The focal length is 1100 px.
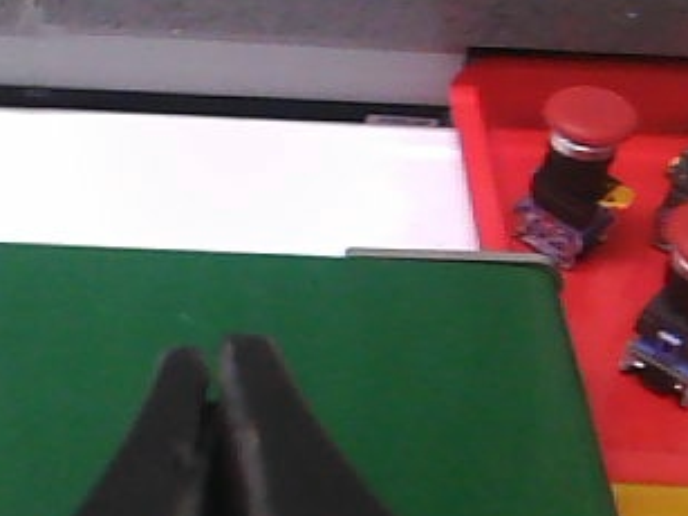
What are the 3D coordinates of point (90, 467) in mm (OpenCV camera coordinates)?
(-77, 63, 337)

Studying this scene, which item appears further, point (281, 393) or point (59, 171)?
point (59, 171)

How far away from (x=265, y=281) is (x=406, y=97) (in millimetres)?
218

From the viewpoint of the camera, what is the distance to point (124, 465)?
0.090m

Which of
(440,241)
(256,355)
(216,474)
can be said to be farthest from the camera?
(440,241)

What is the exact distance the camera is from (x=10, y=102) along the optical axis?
1.878ft

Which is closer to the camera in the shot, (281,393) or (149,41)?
(281,393)

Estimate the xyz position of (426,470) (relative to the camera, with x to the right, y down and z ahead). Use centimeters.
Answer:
(2.4, 6.3, 35.1)

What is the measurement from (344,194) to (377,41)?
0.254 ft

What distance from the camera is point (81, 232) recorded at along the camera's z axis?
0.507m

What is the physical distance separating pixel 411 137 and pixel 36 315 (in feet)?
0.861

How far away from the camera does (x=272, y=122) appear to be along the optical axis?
58.0 centimetres

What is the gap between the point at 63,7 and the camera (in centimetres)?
51.9

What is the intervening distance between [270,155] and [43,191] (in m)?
0.116

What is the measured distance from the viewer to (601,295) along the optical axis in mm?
505

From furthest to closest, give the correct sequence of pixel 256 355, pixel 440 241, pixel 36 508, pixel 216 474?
pixel 440 241 > pixel 36 508 > pixel 256 355 > pixel 216 474

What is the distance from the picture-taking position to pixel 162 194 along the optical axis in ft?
1.744

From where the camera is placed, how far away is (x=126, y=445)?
93 mm

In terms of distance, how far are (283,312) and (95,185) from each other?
0.184 m

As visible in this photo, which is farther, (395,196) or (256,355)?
(395,196)

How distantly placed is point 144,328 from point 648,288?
241mm

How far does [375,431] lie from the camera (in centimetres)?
35.9

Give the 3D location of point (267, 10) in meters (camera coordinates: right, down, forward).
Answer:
(-0.036, -0.119, 0.525)
